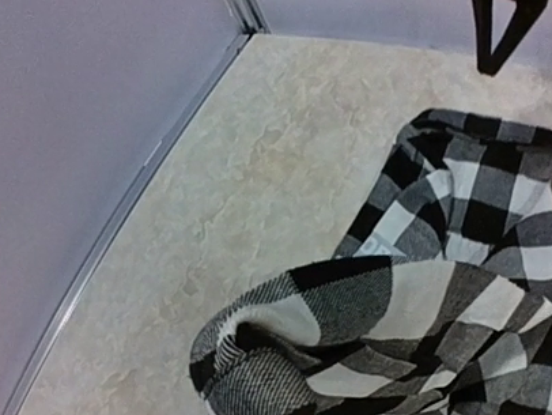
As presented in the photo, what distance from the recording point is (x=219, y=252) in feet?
1.602

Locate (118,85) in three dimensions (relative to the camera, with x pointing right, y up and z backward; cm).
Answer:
(-20.0, 15.6, -55.3)

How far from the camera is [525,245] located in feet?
1.182

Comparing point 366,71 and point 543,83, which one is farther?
point 366,71

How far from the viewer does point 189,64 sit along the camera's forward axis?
646 mm

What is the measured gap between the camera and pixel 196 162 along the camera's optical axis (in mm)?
572

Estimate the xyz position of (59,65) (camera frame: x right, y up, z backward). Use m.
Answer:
(-0.249, 0.162, -0.475)

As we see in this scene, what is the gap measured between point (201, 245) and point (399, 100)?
27.8cm

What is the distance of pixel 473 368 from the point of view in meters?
0.311

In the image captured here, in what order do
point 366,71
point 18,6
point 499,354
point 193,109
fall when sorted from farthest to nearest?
point 193,109
point 366,71
point 18,6
point 499,354

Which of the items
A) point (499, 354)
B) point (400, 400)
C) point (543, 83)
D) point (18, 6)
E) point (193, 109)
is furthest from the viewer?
point (193, 109)

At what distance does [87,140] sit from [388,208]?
36.5 centimetres

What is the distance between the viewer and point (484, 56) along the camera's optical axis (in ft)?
0.980

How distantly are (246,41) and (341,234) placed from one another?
396 mm

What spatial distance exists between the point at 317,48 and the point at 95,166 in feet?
1.095

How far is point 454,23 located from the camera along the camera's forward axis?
535 millimetres

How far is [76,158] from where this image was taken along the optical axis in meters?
0.527

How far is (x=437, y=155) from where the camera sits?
43.8cm

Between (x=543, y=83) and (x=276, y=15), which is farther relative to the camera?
(x=276, y=15)

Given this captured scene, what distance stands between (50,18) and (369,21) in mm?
420

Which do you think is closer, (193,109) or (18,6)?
(18,6)

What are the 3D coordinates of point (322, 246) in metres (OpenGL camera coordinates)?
(0.046, -0.038, -0.449)

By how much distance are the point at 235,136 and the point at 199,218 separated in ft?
0.385
